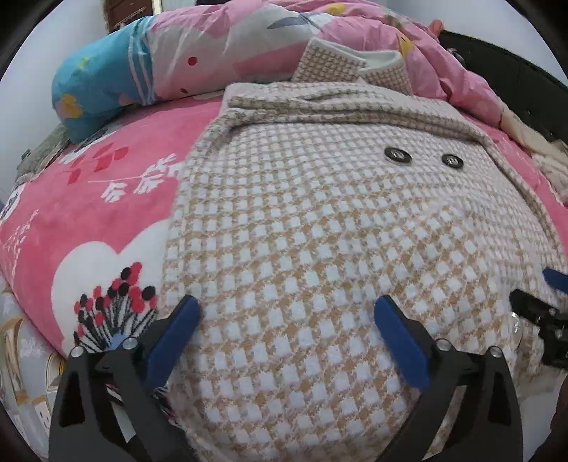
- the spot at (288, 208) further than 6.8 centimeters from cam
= yes
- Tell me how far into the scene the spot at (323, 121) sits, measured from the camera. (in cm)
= 21.6
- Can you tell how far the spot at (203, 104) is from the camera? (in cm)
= 35.5
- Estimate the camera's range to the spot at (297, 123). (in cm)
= 21.7
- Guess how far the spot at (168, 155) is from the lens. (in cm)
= 21.6
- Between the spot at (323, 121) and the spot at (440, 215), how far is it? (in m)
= 0.166
